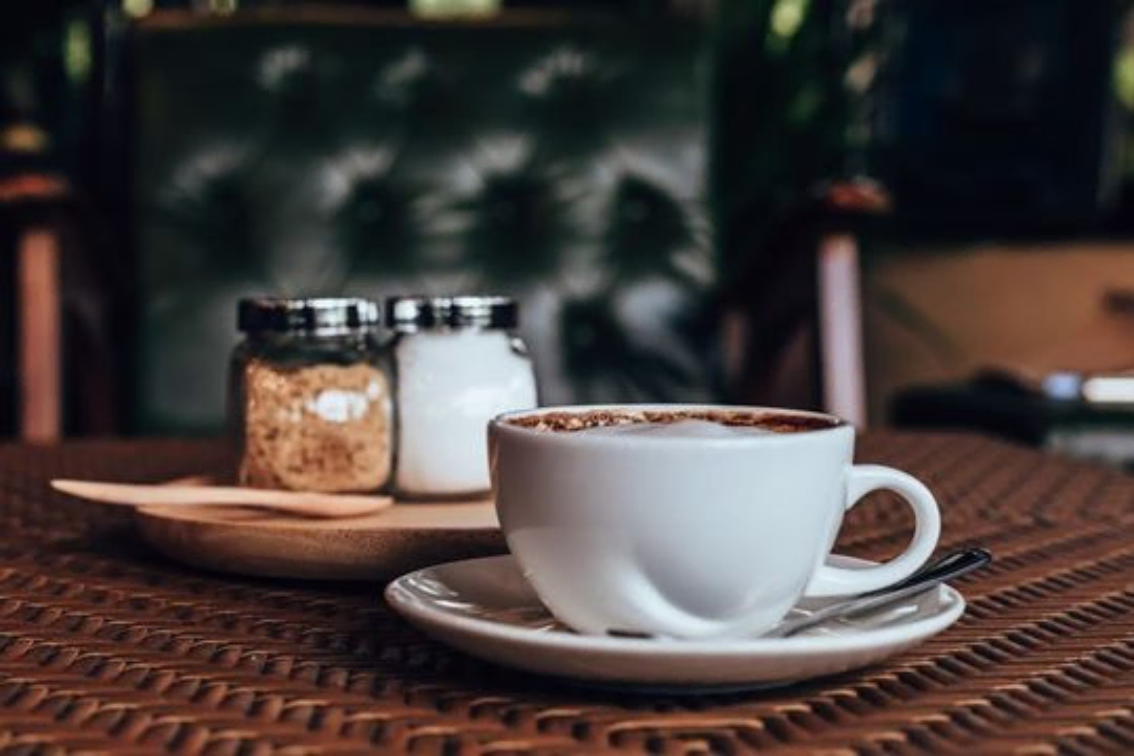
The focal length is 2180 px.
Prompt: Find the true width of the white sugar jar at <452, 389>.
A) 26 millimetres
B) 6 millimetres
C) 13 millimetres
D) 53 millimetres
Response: D

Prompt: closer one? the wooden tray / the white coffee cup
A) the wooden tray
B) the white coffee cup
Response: B

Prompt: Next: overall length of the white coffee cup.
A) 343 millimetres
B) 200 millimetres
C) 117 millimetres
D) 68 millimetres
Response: C

